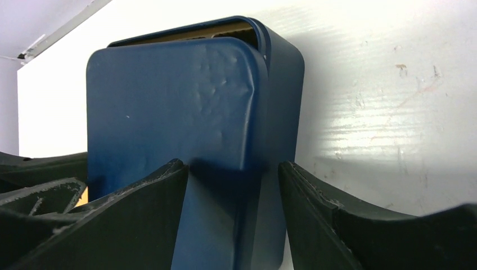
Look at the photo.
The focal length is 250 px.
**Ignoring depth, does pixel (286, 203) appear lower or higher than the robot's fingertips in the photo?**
Lower.

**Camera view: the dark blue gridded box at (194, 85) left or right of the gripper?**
Left.

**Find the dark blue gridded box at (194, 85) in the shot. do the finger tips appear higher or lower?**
Lower.

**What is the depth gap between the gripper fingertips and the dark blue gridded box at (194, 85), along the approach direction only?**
35 millimeters.

